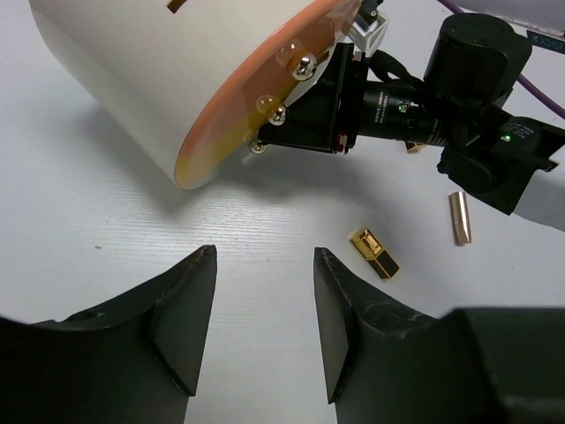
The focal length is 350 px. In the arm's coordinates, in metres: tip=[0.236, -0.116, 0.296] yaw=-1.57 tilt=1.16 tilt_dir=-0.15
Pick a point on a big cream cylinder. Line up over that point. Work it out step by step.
Big cream cylinder: at (181, 71)
Spot straight below the gripper: (195, 285)
Gap right in the picture ≈ -0.040 m
Gap up in the picture ≈ 0.128 m
Picture right, in the arm's axes = (cos(yaw), sin(yaw)) = (cos(-1.57), sin(-1.57)) = (0.001, -1.000)
Picture up, in the arm's axes = (-sin(yaw), cos(yaw)) = (1.000, 0.001)
Move = gap right × picture right + gap up × picture up = -0.040 × (0.001, -1.000) + 0.128 × (1.000, 0.001) = (0.128, 0.040) m
New position = tip + move = (0.236, -0.116) + (0.128, 0.040) = (0.364, -0.076) m
Length of the move = √(0.128² + 0.040²) = 0.134 m
Lined up before moving (within 0.02 m)? 0.134 ≥ 0.02, so no
